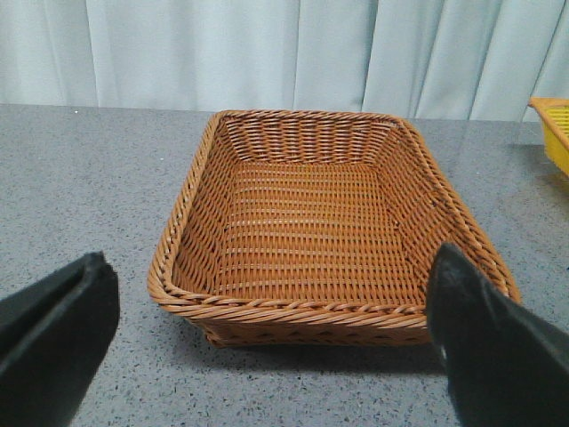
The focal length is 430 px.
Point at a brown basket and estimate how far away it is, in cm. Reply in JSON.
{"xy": [311, 223], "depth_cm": 43.6}
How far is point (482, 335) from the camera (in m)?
0.083
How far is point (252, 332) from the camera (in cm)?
28.8
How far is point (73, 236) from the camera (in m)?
0.415
